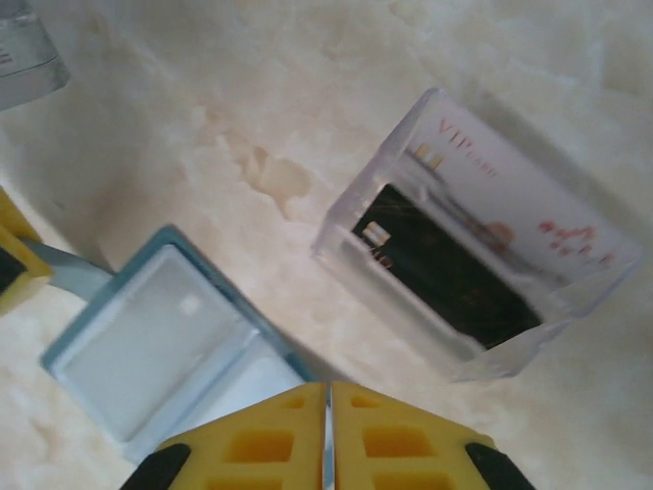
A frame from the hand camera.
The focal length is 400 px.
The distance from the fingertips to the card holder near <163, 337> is 14.8 cm.
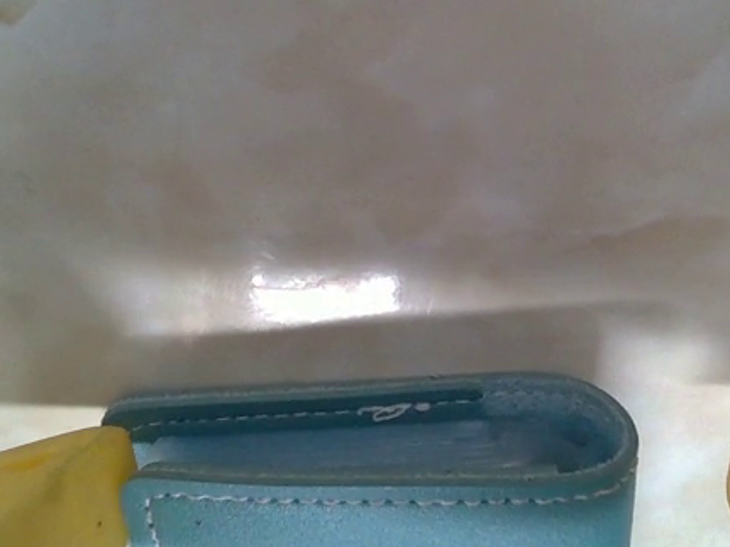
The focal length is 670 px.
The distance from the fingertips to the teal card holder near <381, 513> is 1.1 cm.
